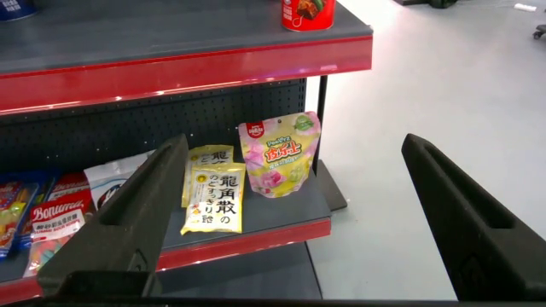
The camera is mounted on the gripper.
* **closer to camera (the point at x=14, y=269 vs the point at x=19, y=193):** The point at x=14, y=269.
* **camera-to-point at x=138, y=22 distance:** 37.9 cm.
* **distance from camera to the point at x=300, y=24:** 33.0 cm.
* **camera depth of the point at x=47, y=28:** 37.2 cm.
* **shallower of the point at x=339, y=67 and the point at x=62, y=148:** The point at x=339, y=67.
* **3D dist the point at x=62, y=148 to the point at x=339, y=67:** 71.2 cm.
